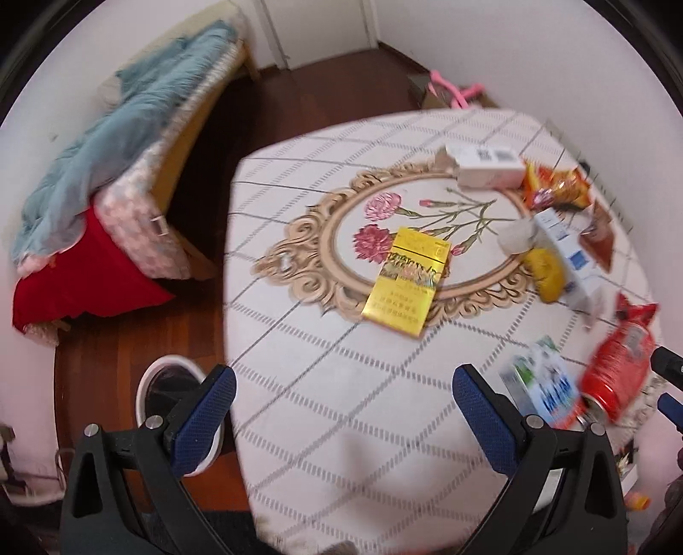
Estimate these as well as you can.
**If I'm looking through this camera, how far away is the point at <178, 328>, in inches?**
31 in

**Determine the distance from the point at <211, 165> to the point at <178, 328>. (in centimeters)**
88 cm

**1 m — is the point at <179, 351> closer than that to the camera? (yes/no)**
yes

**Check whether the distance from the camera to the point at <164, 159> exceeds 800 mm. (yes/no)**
no

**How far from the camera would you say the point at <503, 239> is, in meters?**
0.25 m

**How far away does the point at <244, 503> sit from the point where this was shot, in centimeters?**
53 cm

